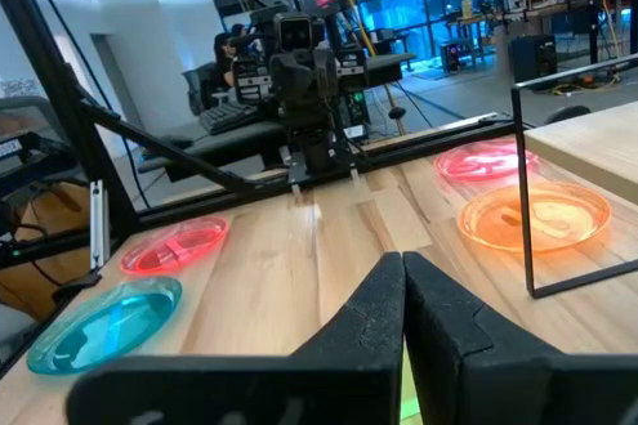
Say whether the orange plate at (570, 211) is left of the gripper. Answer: No.
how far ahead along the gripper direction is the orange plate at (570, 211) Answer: 0.337 m.
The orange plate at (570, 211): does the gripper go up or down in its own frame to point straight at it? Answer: Down.
